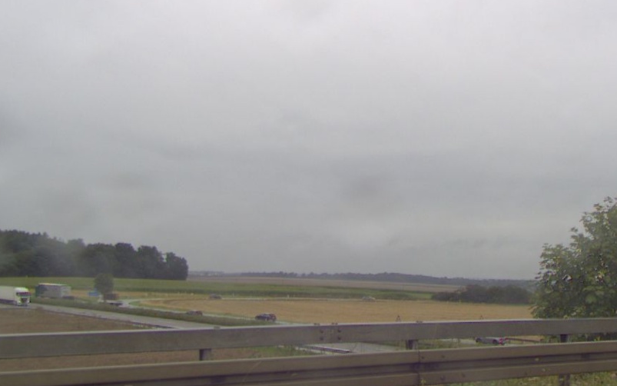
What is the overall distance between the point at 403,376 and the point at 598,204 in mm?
11116

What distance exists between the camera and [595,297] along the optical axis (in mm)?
14608

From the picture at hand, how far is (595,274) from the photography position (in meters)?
15.5

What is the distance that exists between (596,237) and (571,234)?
1030mm

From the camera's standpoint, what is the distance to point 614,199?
1585 centimetres

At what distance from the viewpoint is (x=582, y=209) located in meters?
16.3

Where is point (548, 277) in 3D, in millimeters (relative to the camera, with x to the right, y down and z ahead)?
(5165, 1738, 15917)

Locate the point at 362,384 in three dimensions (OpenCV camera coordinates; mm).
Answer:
(464, 1555, 6293)

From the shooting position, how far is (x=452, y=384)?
744cm

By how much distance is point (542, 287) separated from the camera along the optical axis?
50.8 feet

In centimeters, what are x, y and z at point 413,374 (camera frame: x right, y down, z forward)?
(93, 152, 647)

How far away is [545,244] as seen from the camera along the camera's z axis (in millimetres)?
16118

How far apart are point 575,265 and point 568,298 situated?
2.35 ft

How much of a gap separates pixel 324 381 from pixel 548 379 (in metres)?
3.04

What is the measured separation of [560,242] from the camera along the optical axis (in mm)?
16075

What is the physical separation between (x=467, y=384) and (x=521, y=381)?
26.6 inches

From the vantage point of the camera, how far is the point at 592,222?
53.5 feet
